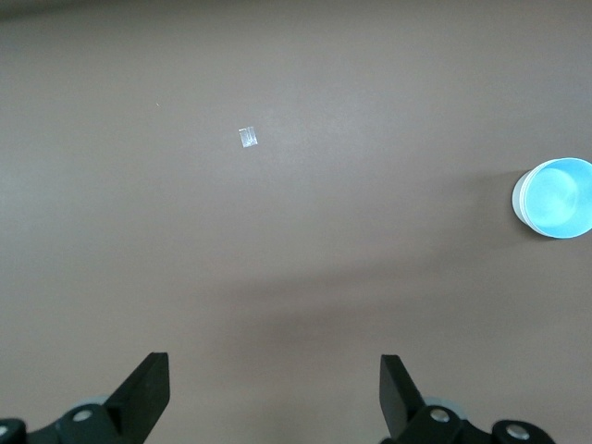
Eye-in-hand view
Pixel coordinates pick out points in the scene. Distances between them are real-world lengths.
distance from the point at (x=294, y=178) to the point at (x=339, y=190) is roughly 7.6 centimeters
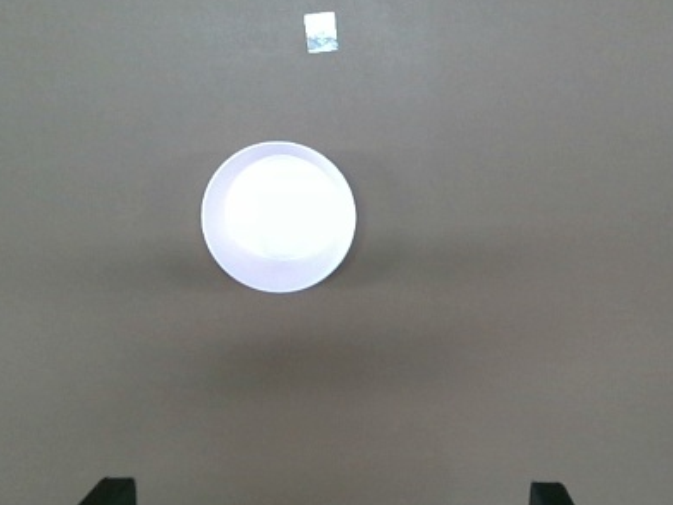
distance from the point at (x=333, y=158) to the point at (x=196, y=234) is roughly 13.2 centimeters
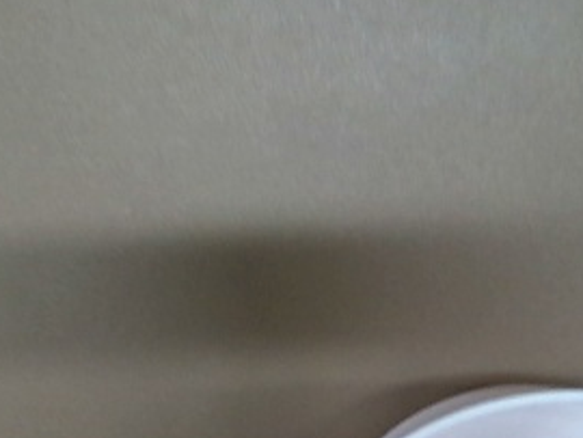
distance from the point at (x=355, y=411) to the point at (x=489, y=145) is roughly 7.1 centimeters
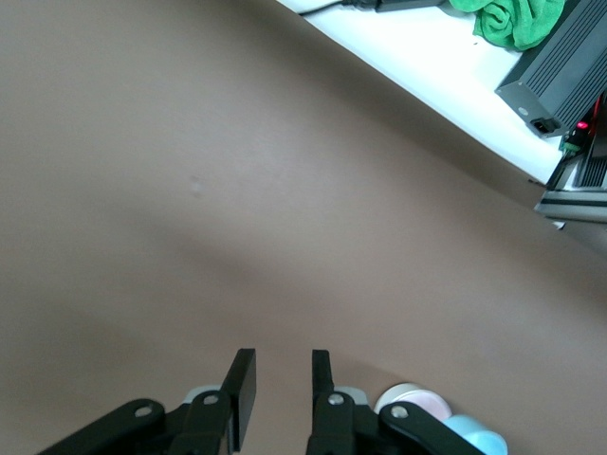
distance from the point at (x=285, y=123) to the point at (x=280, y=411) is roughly 44.6 centimeters
